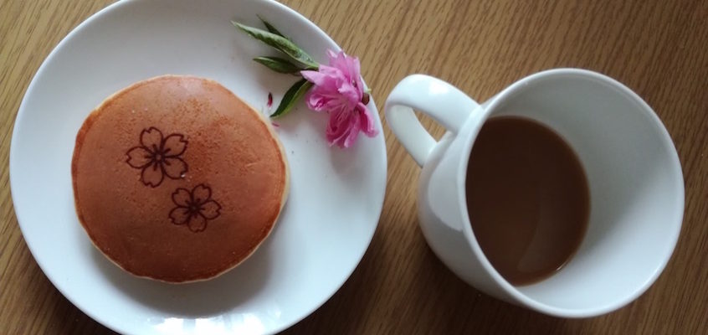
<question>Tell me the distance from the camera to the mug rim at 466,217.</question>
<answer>I'd estimate 14.5 inches.</answer>
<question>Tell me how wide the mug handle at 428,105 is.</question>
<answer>Something like 1.1 inches.</answer>
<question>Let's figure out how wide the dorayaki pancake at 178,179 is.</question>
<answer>Something like 3.4 inches.</answer>
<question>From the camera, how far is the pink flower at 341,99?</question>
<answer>17.0 inches.</answer>
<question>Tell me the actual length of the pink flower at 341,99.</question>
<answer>It's about 1.5 inches long.</answer>
